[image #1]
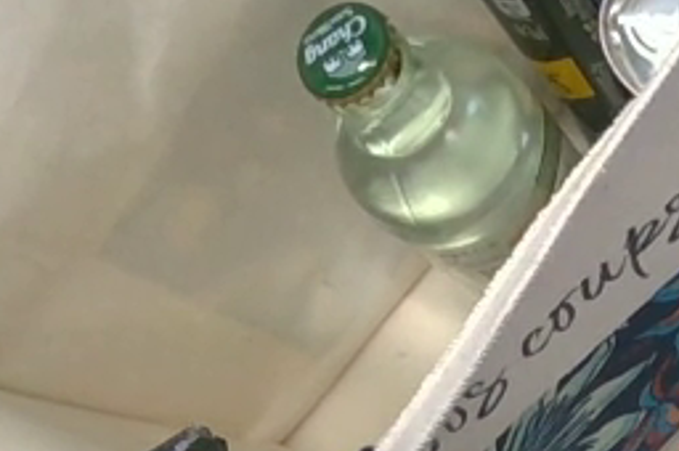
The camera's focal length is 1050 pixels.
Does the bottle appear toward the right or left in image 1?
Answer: Right.
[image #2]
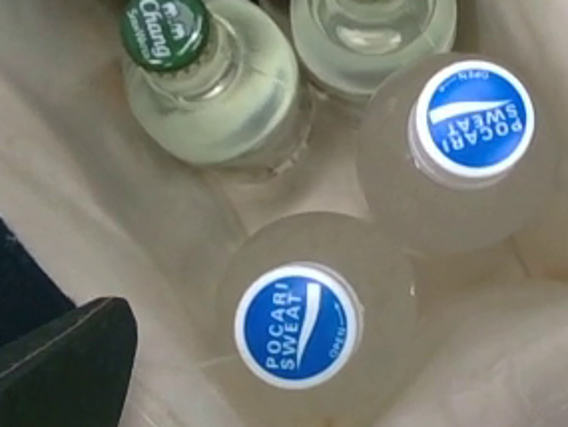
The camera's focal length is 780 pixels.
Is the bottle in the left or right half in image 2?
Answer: Right.
